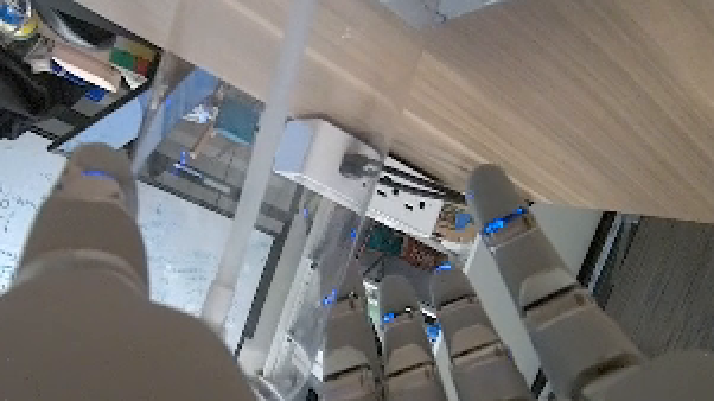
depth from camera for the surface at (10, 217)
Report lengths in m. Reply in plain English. The distance from the camera to the surface at (10, 217) is 1.64 metres.
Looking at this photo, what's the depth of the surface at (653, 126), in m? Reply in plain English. Relative to the camera, the surface at (653, 126) sits at a depth of 0.23 metres.
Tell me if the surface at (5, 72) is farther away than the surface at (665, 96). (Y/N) Y
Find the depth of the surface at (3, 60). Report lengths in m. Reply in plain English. Looking through the camera, the surface at (3, 60) is about 1.25 metres away.
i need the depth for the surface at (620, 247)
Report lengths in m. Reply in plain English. The surface at (620, 247) lies at roughly 1.68 metres from the camera.
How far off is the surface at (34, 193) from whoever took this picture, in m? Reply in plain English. The range from the camera to the surface at (34, 193) is 1.67 metres.
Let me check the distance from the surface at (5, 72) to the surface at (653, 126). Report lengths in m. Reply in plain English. The real-world distance between the surface at (5, 72) and the surface at (653, 126) is approximately 1.41 metres.
